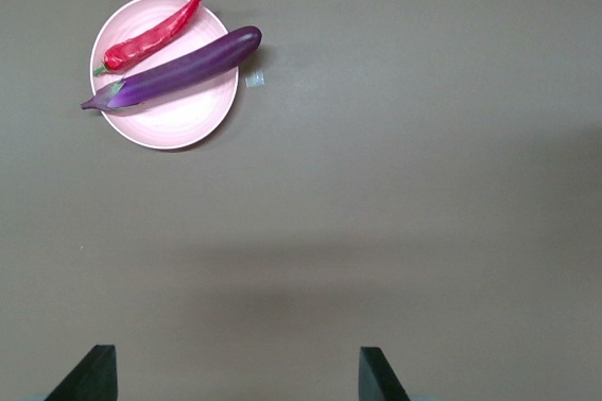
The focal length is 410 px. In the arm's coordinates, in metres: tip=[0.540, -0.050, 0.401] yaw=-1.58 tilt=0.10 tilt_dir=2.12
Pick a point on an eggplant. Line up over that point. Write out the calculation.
Eggplant: pixel (223, 54)
Going straight down, the gripper lands at: (284, 202)
Gap right in the image ≈ -0.070 m
Gap up in the image ≈ 0.190 m
Image right, in the arm's axes = (cos(yaw), sin(yaw)) = (cos(-1.58), sin(-1.58)) = (-0.009, -1.000)
Image up, in the arm's axes = (-sin(yaw), cos(yaw)) = (1.000, -0.009)
Move = gap right · image right + gap up · image up = -0.070 · (-0.009, -1.000) + 0.190 · (1.000, -0.009) = (0.191, 0.068) m
Goal = tip + move = (0.540, -0.050) + (0.191, 0.068) = (0.731, 0.018) m
Length of the move = √(0.191² + 0.068²) = 0.203 m
Already lined up (within 0.02 m)? 0.203 ≥ 0.02, so no
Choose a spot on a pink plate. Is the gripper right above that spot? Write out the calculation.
Pink plate: pixel (175, 120)
Going straight down, the gripper lands at: (284, 202)
Gap right in the image ≈ -0.146 m
Gap up in the image ≈ 0.115 m
Image right, in the arm's axes = (cos(yaw), sin(yaw)) = (cos(-1.58), sin(-1.58)) = (-0.009, -1.000)
Image up, in the arm's axes = (-sin(yaw), cos(yaw)) = (1.000, -0.009)
Move = gap right · image right + gap up · image up = -0.146 · (-0.009, -1.000) + 0.115 · (1.000, -0.009) = (0.116, 0.145) m
Goal = tip + move = (0.540, -0.050) + (0.116, 0.145) = (0.656, 0.095) m
Length of the move = √(0.116² + 0.145²) = 0.186 m
Lined up (within 0.02 m)? 0.186 ≥ 0.02, so no
